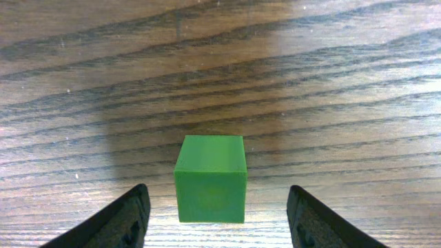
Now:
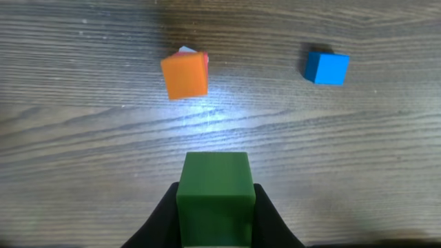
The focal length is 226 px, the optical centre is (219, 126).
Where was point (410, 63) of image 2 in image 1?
out of view
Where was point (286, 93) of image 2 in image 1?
out of view
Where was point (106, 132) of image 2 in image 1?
out of view
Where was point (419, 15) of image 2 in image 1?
out of view
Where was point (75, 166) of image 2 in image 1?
out of view
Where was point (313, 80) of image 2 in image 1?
out of view
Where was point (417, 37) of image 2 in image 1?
out of view
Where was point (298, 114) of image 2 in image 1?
out of view
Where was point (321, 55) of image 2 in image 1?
out of view
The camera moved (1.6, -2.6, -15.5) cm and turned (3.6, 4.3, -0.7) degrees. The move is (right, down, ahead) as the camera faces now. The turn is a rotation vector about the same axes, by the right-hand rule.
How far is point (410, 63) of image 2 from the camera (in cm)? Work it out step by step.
Same point in image 1: out of view, so can't triangulate
Depth by eye ~ 22.4 cm
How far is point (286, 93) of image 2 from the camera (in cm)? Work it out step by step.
Same point in image 1: out of view, so can't triangulate
Depth by eye ~ 23.1 cm
